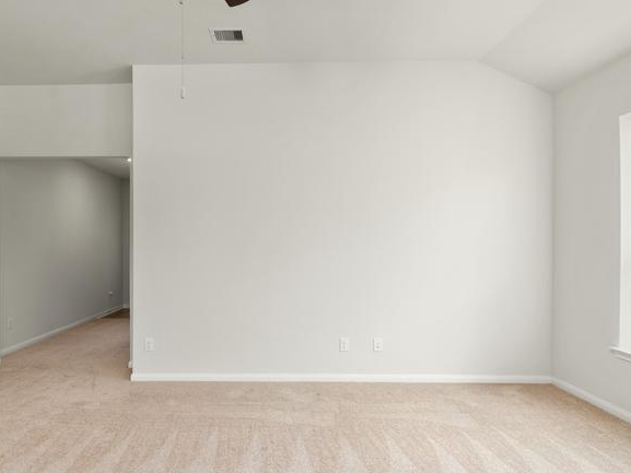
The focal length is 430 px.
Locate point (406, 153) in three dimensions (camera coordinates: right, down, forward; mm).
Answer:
(786, -732, 4001)

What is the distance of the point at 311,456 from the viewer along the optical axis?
2.46m

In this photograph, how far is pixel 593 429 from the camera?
3001 millimetres

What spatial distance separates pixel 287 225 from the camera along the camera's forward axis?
3.90 meters

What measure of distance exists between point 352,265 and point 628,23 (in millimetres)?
2463

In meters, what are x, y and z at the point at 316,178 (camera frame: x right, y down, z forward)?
(-0.01, -0.51, 3.93)

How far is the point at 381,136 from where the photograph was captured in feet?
13.1

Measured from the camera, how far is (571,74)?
3.75 m

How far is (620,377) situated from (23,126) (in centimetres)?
555

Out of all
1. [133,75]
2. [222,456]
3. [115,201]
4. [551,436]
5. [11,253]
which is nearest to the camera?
[222,456]

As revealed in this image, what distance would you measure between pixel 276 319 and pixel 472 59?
113 inches

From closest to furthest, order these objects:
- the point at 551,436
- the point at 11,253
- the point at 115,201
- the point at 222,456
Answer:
1. the point at 222,456
2. the point at 551,436
3. the point at 11,253
4. the point at 115,201

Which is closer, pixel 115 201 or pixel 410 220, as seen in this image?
pixel 410 220

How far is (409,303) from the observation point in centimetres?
395

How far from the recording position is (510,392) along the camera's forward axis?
12.2 feet

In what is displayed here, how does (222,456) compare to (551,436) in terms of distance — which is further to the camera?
(551,436)

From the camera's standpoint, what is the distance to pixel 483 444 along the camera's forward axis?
2713 millimetres

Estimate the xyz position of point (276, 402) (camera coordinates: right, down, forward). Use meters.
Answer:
(-0.31, 1.28, 3.28)

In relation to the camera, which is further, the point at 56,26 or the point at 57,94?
the point at 57,94

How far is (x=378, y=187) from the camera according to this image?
13.0ft

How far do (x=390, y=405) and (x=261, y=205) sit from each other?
1.96 meters

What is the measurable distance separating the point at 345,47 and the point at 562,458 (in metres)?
3.24

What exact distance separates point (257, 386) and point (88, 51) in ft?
10.3
